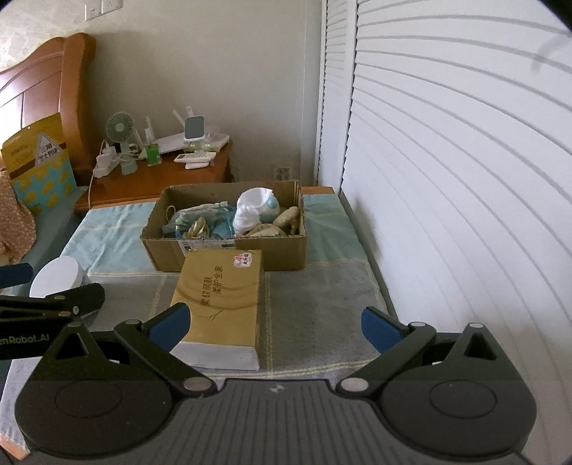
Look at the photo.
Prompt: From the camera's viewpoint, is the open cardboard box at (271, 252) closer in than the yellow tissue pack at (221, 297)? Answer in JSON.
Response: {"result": false}

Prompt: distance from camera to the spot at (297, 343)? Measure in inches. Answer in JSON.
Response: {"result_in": 11.3}

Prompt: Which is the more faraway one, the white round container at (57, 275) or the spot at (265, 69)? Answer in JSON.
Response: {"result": "spot at (265, 69)"}

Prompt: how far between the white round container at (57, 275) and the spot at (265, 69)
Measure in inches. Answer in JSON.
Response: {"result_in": 35.0}

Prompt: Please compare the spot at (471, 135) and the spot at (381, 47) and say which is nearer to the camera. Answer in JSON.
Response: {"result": "spot at (471, 135)"}

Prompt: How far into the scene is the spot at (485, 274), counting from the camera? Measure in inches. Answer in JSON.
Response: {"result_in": 6.3}

